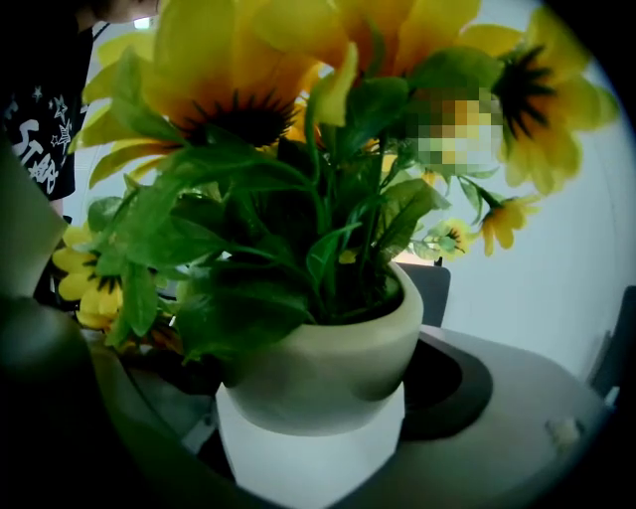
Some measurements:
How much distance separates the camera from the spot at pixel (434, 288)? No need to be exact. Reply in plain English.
The range from the camera to the spot at pixel (434, 288) is 28cm.
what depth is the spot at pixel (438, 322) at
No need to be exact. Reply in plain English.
Measured from the camera, the spot at pixel (438, 322) is 26cm away.
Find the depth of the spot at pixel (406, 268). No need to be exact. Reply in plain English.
The spot at pixel (406, 268) is at a depth of 34cm.
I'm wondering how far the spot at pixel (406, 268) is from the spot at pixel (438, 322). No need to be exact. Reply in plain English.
Taking depth into account, the spot at pixel (438, 322) and the spot at pixel (406, 268) are 15cm apart.
